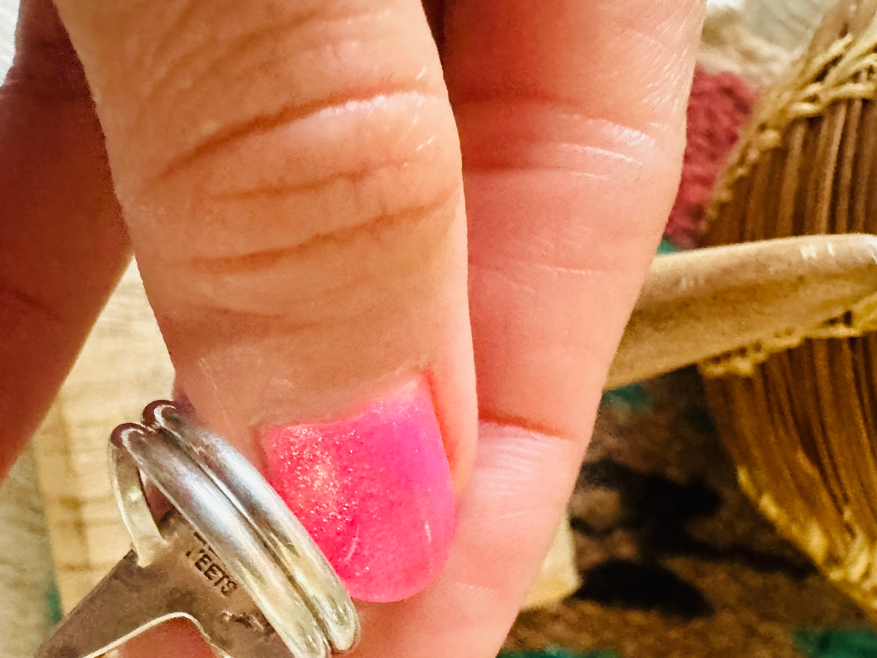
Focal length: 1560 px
The sterling silver ring at (207,561) lies at roughly 10.2 centimeters from the camera.
Seen from the camera, the spot at (70,201) lies at a depth of 12.9 centimeters.
The distance between the lens and the spot at (15,235) is 12.8 centimeters.
The distance between the lens and the spot at (546,33) is 12.1 centimeters.
The distance from the camera to the spot at (37,125) is 13.0 centimeters.
